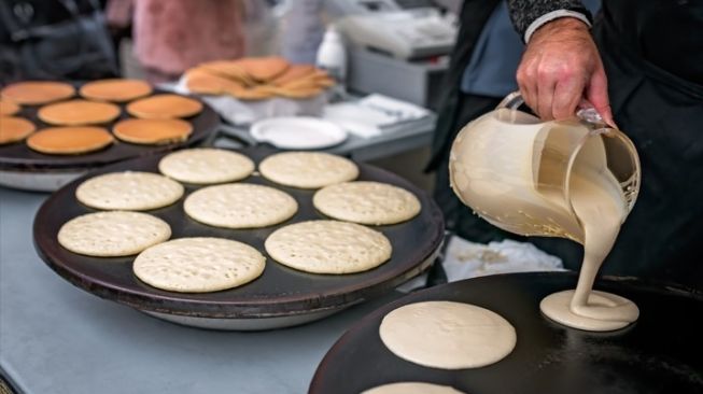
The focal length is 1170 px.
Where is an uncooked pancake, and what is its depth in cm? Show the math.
Location: (447, 335)
Edges: (379, 329), (516, 340)
Apparent size = sqrt((516 - 379)^2 + (340 - 329)^2) = 137 px
Physical size ≈ 13.6 cm
Distance from the camera = focal length * physical size / apparent size = 1170 * 13.6 / 137 = 116.1 cm
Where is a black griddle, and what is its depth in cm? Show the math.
Location: (272, 279)
Edges: (37, 250), (431, 259)
Apparent size = sqrt((431 - 37)^2 + (259 - 250)^2) = 394 px
Physical size ≈ 42.6 cm
Distance from the camera = focal length * physical size / apparent size = 1170 * 42.6 / 394 = 126.5 cm
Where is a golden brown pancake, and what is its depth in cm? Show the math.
Location: (69, 140)
Edges: (27, 142), (113, 138)
Apparent size = sqrt((113 - 27)^2 + (142 - 138)^2) = 86 px
Physical size ≈ 12.0 cm
Distance from the camera = focal length * physical size / apparent size = 1170 * 12.0 / 86 = 163.3 cm
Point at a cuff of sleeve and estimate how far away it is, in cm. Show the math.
Location: (551, 18)
Edges: (524, 31), (585, 15)
Apparent size = sqrt((585 - 524)^2 + (31 - 15)^2) = 63 px
Physical size ≈ 6.8 cm
Distance from the camera = focal length * physical size / apparent size = 1170 * 6.8 / 63 = 126.3 cm
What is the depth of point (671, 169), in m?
1.410
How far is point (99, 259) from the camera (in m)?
1.306
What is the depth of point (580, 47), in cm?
119.3
